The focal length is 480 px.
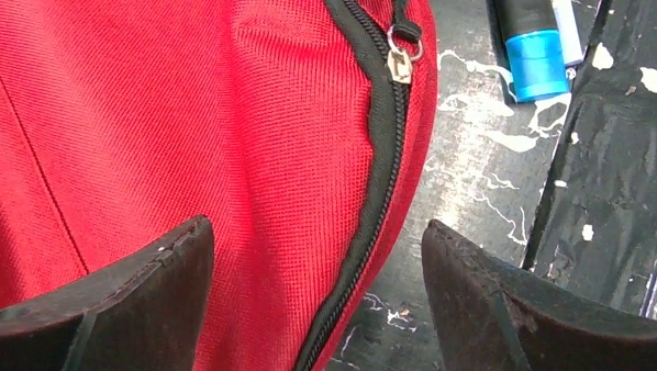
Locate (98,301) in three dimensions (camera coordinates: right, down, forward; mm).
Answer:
(-39, 20, 81)

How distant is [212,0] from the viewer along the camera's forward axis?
0.193m

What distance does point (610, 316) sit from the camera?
7.5 cm

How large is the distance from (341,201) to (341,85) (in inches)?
1.30

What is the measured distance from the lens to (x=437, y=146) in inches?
9.93

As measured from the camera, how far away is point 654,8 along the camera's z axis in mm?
254

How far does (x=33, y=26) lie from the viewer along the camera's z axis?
17.5 cm

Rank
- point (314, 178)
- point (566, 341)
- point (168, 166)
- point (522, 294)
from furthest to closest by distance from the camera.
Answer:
point (168, 166)
point (314, 178)
point (522, 294)
point (566, 341)

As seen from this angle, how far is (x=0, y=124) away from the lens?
0.587 feet

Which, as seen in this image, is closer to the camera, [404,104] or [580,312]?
[580,312]

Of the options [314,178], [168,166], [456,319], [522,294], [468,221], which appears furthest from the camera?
[468,221]

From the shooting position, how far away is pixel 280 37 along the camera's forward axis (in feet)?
0.455

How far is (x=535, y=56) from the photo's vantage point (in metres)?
0.238

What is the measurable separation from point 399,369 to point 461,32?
182 millimetres

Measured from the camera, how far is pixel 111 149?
172 millimetres

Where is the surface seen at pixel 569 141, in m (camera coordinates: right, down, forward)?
(0.130, -0.024, 0.255)

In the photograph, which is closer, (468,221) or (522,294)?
(522,294)

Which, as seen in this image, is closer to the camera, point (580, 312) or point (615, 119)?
point (580, 312)

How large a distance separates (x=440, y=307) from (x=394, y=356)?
13.4 centimetres

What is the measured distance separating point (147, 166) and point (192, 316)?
0.071 meters

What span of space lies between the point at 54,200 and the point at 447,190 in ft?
0.598

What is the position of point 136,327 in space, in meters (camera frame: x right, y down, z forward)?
(-0.036, 0.026, 0.088)

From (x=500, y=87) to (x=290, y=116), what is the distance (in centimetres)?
15.9
